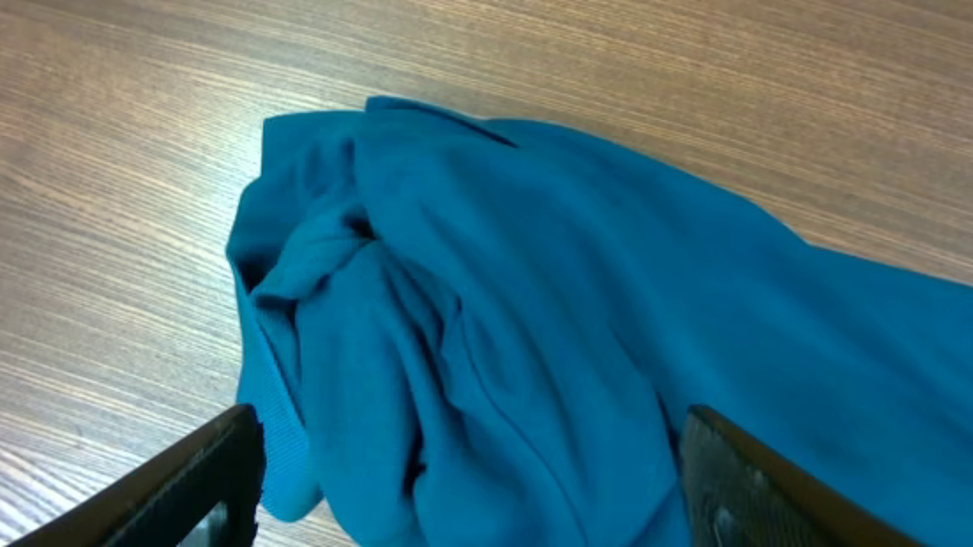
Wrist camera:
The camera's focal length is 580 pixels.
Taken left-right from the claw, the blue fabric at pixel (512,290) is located 17 millimeters to the right.
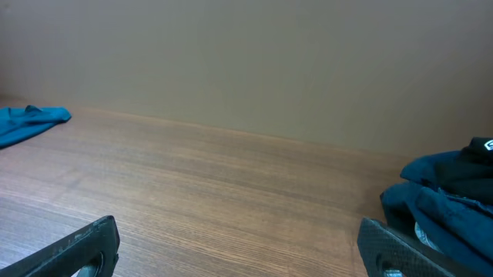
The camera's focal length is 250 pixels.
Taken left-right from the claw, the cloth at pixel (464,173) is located 257 millimeters to the right.
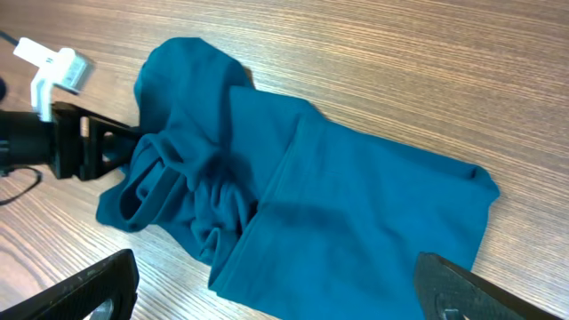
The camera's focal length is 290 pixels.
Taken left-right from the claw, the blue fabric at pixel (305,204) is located 23 millimeters to the right.
